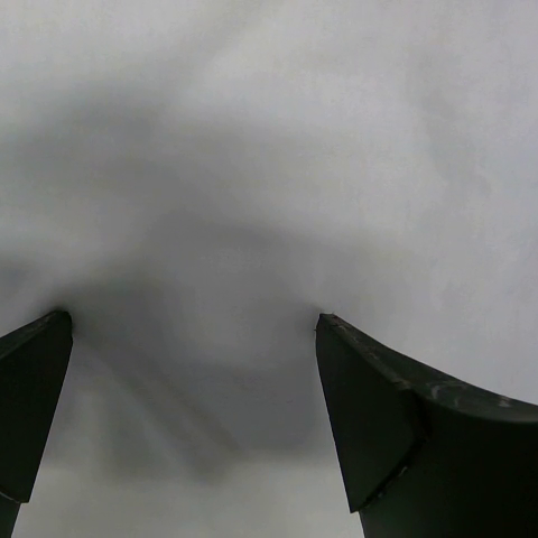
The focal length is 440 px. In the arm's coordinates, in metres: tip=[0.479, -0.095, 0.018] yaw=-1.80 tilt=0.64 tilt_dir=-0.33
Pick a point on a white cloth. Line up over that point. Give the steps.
White cloth: pixel (226, 169)
Spot straight below the gripper: (190, 319)
Gap right in the image ≈ 0.012 m
Gap up in the image ≈ 0.051 m
Image right, in the arm's axes = (cos(yaw), sin(yaw)) = (cos(-1.80), sin(-1.80)) = (-0.227, -0.974)
Image up, in the arm's axes = (-sin(yaw), cos(yaw)) = (0.974, -0.227)
Move = gap right * image right + gap up * image up = 0.012 * (-0.227, -0.974) + 0.051 * (0.974, -0.227) = (0.047, -0.023) m
New position = tip + move = (0.479, -0.095) + (0.047, -0.023) = (0.526, -0.118) m
Distance to move = sqrt(0.047^2 + (-0.023)^2) = 0.052 m
Lined up before moving (within 0.02 m)? 0.052 >= 0.02, so no
